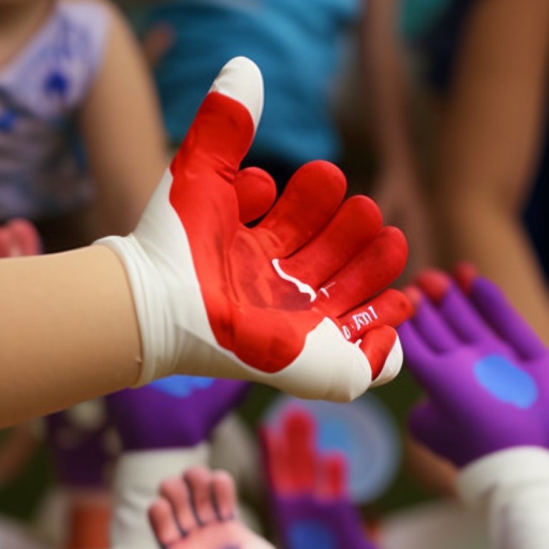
What would a ruler say the glove cuff at pixel (146, 306) is, lengthwise in mm?
=> 60 mm
How far is the purple painted glove at pixel (173, 411) from me, looking through this camera in mm?
=> 672 mm
Looking at this photo, what's the depth of the red painted glove at pixel (265, 269) in mm?
=> 567 mm
dist the red painted glove at pixel (265, 269) to the glove cuff at pixel (146, 306) in mm?
=> 58 mm
